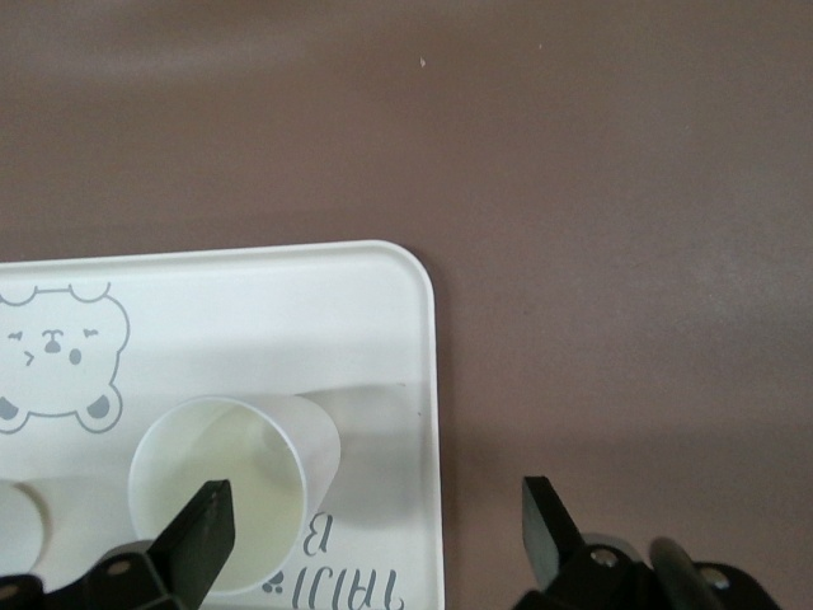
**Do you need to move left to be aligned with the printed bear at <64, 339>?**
yes

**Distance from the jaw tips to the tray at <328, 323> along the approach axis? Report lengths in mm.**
Roughly 117 millimeters.

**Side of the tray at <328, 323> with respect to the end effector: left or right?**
Left, I think.

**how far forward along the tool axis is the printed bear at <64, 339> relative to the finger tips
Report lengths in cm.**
14.3 centimeters forward.

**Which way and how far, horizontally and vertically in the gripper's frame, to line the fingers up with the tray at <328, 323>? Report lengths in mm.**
Shift 33 millimeters left and 37 millimeters up.

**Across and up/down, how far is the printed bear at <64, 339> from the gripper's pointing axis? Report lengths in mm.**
You'd move 201 millimeters left and 23 millimeters up.

